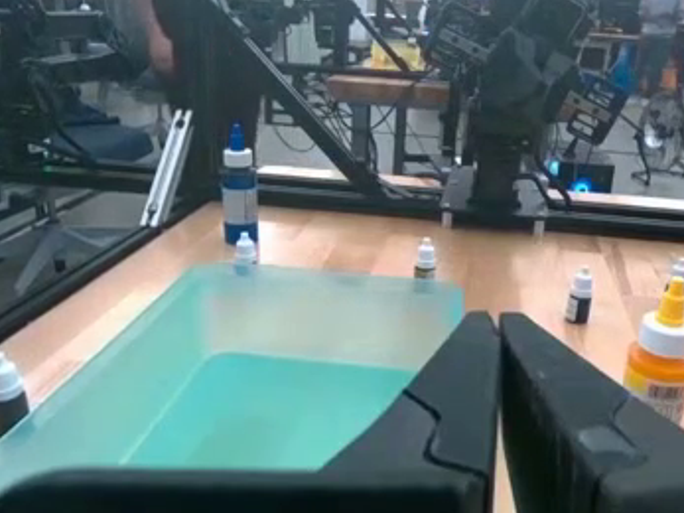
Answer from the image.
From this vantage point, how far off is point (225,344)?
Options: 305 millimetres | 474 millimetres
474 millimetres
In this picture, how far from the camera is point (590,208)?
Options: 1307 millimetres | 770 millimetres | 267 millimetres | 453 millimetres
770 millimetres
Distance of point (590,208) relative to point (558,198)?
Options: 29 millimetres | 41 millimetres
41 millimetres
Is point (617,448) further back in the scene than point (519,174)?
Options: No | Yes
No
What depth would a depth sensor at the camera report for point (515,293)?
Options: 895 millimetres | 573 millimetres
573 millimetres
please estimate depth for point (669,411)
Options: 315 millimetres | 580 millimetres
315 millimetres
